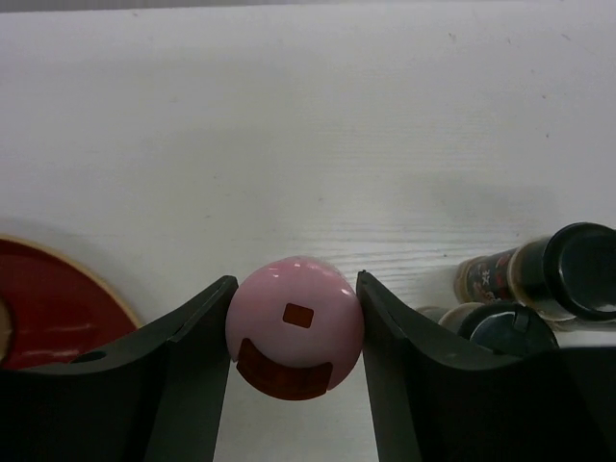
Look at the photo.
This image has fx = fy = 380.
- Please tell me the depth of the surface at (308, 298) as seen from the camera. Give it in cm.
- 11.5 cm
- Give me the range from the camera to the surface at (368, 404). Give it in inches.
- 9.3 in
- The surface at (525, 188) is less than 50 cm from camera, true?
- yes
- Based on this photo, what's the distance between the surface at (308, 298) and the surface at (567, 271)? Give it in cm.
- 10.8 cm
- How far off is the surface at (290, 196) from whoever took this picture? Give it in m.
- 0.263 m
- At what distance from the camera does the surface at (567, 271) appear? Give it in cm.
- 14.9 cm
